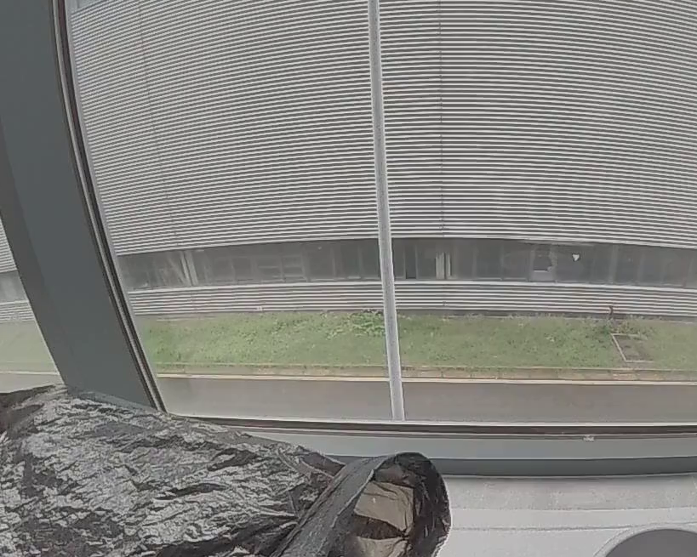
<question>Give me the depth of the point at (x=77, y=59).</question>
<answer>Approximately 69.8 centimeters</answer>
<question>Give me the depth of the point at (x=215, y=178).</question>
<answer>Approximately 72.9 centimeters</answer>
<question>Give me the depth of the point at (x=188, y=300).</question>
<answer>Approximately 82.3 centimeters</answer>
<question>Give me the depth of the point at (x=489, y=289).</question>
<answer>Approximately 70.6 centimeters</answer>
<question>Give me the depth of the point at (x=72, y=197).</question>
<answer>Approximately 71.6 centimeters</answer>
